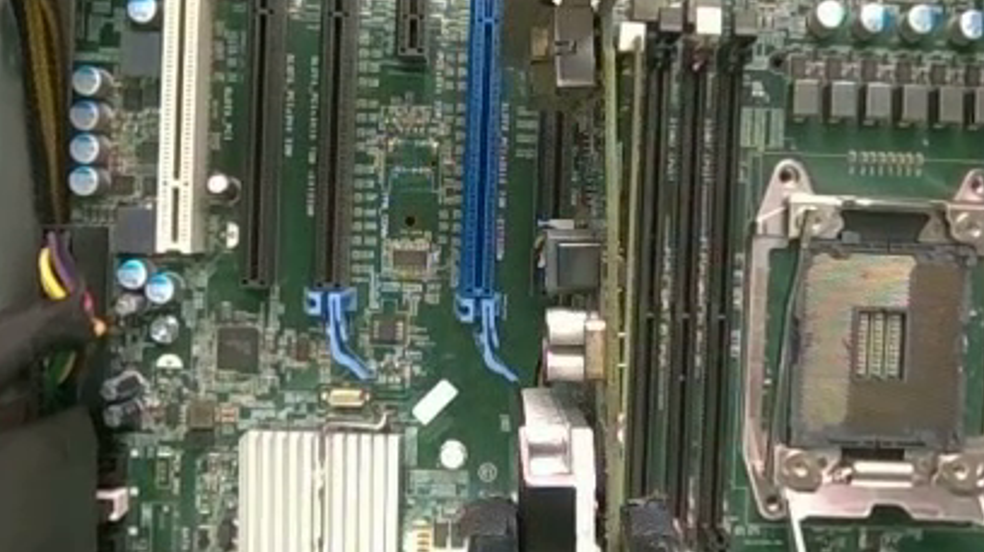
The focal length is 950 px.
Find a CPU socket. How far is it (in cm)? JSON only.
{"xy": [879, 350], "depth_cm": 27.2}
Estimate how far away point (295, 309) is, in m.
0.268
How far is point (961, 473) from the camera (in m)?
0.271
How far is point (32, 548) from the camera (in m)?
0.211
